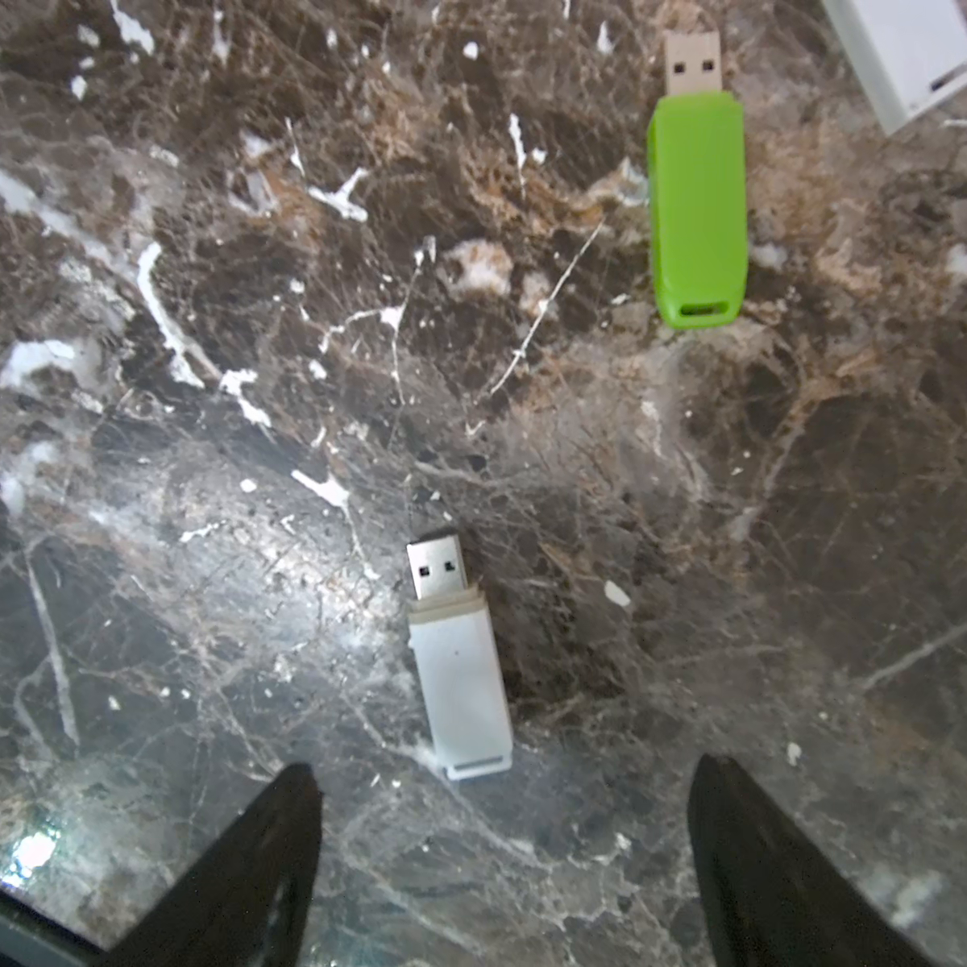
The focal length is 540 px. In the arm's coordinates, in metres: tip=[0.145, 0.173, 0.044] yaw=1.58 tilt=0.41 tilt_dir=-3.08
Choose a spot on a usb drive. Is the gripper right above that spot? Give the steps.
Usb drive: at (696, 146)
Going straight down, the gripper lands at: (513, 708)
Gap right in the picture: about 0.038 m
Gap up in the picture: about 0.115 m
Picture right, in the arm's axes = (cos(yaw), sin(yaw)) = (cos(1.58), sin(1.58)) = (-0.009, 1.000)
Picture up, in the arm's axes = (-sin(yaw), cos(yaw)) = (-1.000, -0.009)
Move = gap right * picture right + gap up * picture up = 0.038 * (-0.009, 1.000) + 0.115 * (-1.000, -0.009) = (-0.115, 0.037) m
Goal = tip + move = (0.145, 0.173) + (-0.115, 0.037) = (0.030, 0.210) m
Distance to move = sqrt((-0.115)^2 + 0.037^2) = 0.121 m
Lined up (within 0.02 m)? 0.121 >= 0.02, so no
